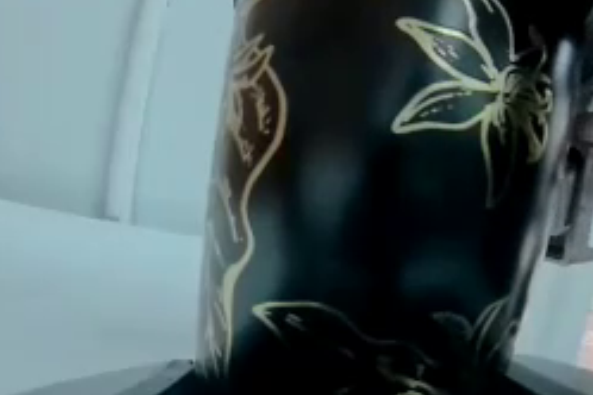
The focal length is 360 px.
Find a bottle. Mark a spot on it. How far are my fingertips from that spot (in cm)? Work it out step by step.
Where the fingertips would meet: pixel (360, 353), depth ≈ 11.0 cm
Bottle: pixel (377, 182), depth ≈ 6.8 cm
Ahead = object depth − fingertip depth = 6.8 − 11.0 = -4.2 cm
Right of the fingertips ≈ 0.0 cm
Down from the fingertips ≈ -5.5 cm
Total distance = √(ahead² + right² + down²) = √((-4.2)² + 0.0² + (-5.5)²) = 6.9 cm
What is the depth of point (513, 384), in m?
0.086
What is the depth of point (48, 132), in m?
0.491
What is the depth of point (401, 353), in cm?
7.2
